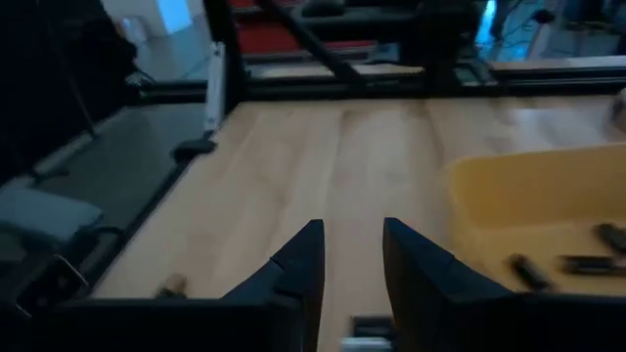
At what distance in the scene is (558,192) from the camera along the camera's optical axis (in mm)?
284

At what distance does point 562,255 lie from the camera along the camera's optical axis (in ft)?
0.858

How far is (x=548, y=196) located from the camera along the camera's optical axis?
0.287 metres

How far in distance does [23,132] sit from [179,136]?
222.5 centimetres

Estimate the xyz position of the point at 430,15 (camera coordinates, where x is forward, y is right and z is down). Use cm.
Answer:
(47.8, 17.5, -24.8)

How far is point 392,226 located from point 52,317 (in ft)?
0.266

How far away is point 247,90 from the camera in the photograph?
0.580 metres

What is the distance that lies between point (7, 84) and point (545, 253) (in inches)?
106.21

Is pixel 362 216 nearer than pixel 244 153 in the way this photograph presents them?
Yes

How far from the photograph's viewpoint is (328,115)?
1.683 ft

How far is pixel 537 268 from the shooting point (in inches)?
9.90

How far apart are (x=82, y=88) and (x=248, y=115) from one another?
99.22 inches

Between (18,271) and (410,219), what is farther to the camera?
(410,219)

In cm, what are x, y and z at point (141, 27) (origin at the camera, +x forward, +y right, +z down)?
(387.9, -215.1, -186.3)

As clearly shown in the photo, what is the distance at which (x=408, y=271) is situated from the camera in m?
0.076

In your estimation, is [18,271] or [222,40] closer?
[18,271]

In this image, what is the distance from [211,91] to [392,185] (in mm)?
336

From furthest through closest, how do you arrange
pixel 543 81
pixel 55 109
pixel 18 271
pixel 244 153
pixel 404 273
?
pixel 55 109, pixel 543 81, pixel 244 153, pixel 18 271, pixel 404 273

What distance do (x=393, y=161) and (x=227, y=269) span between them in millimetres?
231

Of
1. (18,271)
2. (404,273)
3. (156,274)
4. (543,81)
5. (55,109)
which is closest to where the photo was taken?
(404,273)

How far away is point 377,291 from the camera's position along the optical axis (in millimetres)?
254

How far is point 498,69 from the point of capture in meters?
0.562

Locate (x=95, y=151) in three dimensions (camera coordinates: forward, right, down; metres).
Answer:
(2.204, -1.544, -0.194)
